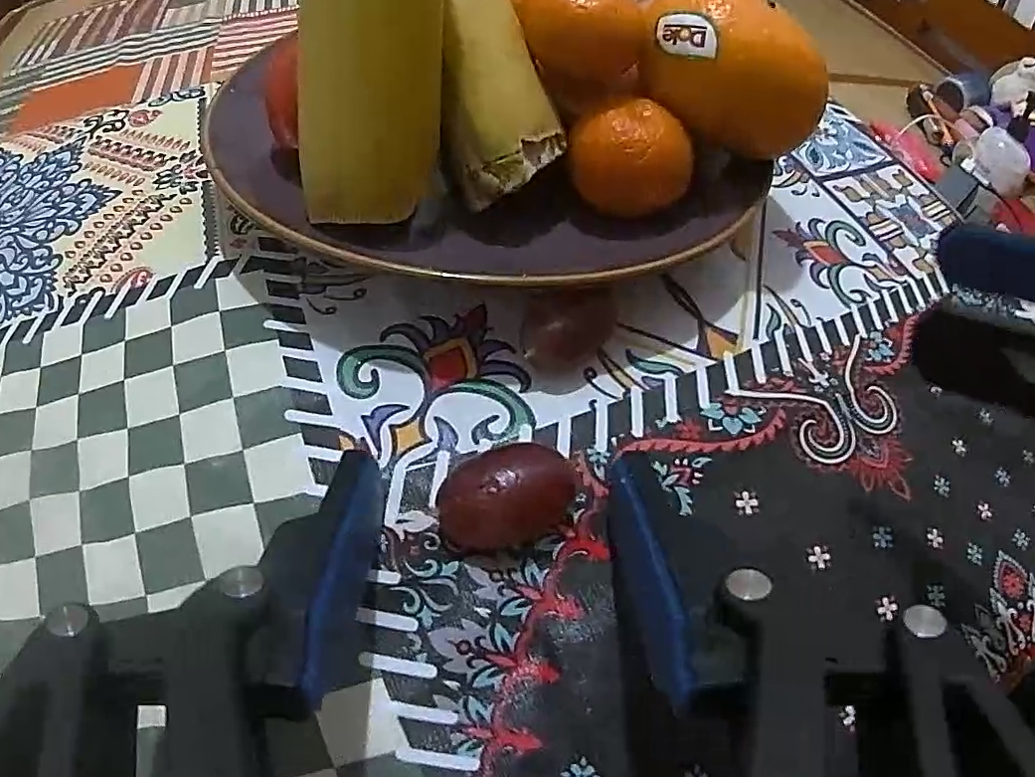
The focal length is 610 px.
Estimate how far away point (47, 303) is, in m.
0.156
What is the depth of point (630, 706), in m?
0.098
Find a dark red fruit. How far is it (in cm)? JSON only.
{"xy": [505, 496], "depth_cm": 11.3}
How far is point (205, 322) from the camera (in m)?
0.155
